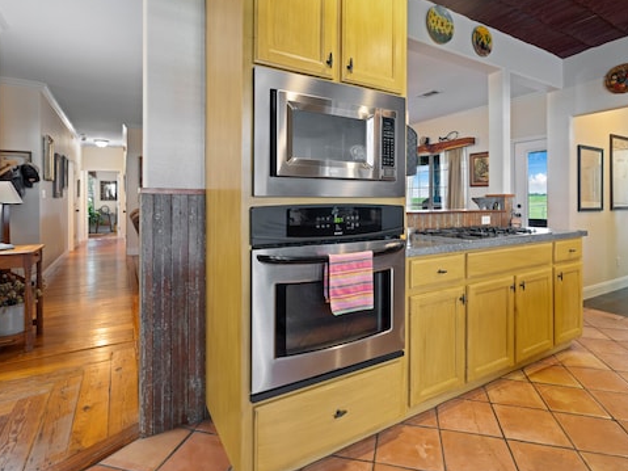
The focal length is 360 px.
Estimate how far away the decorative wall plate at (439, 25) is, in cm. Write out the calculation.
Edges: (439, 5), (439, 45)
Real span ~ 30.1 cm
Span in pixels = 45 - 5 = 40 px
Distance from the camera = focal length * real span / span in pixels = 360 * 30.1 / 40 = 270.9 cm
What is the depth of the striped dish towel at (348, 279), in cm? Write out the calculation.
Edges: (348, 252), (348, 313)
Real span ~ 24.3 cm
Span in pixels = 313 - 252 = 61 px
Distance from the camera = focal length * real span / span in pixels = 360 * 24.3 / 61 = 143.4 cm
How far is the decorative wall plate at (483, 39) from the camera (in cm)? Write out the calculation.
Edges: (480, 25), (483, 57)
Real span ~ 27.0 cm
Span in pixels = sqrt((483 - 480)**2 + (57 - 25)**2) = 32 px
Distance from the camera = focal length * real span / span in pixels = 360 * 27.0 / 32 = 303.8 cm
